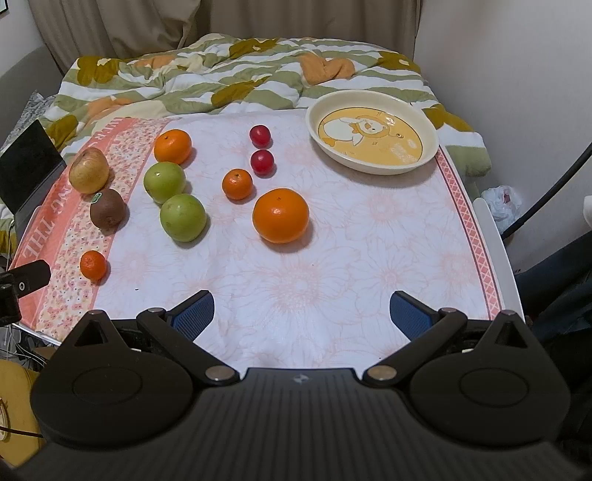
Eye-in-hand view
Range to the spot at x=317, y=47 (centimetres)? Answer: Approximately 105.9 centimetres.
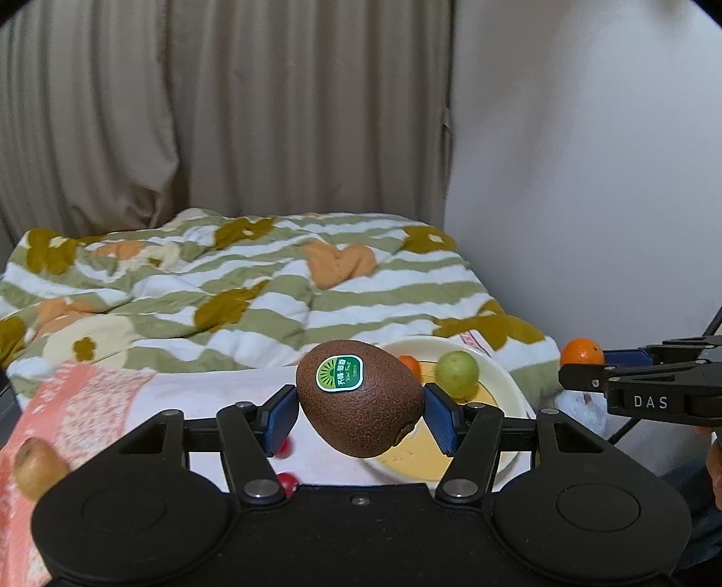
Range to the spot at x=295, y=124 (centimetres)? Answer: Approximately 117.5 centimetres.
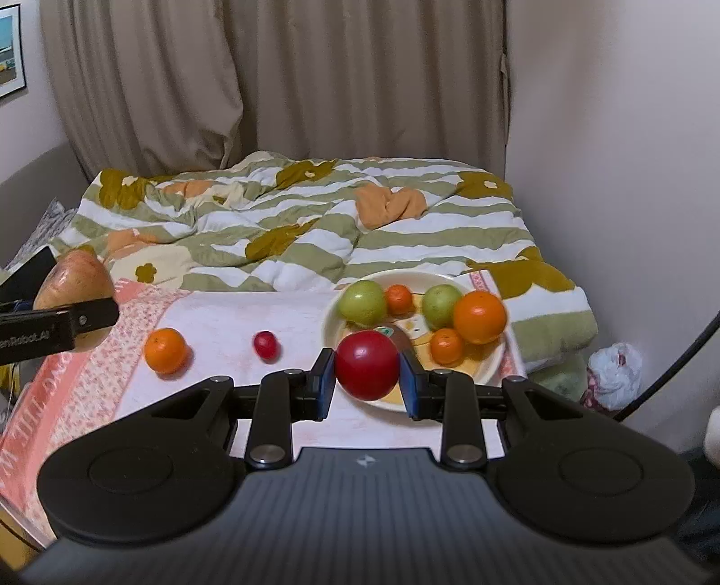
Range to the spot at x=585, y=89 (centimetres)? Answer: Approximately 65.0 centimetres.
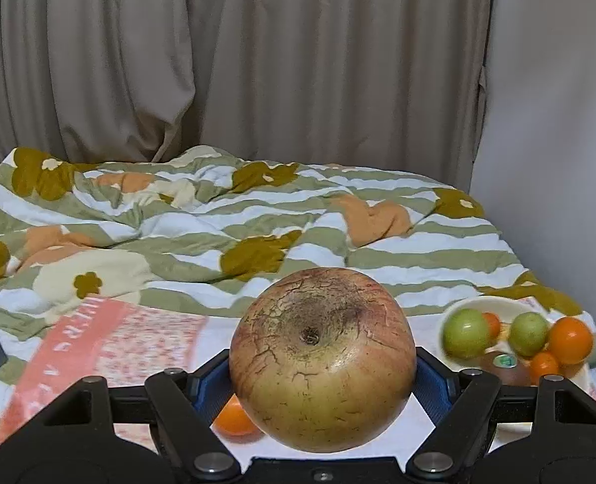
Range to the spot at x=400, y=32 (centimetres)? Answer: Approximately 120.7 centimetres.
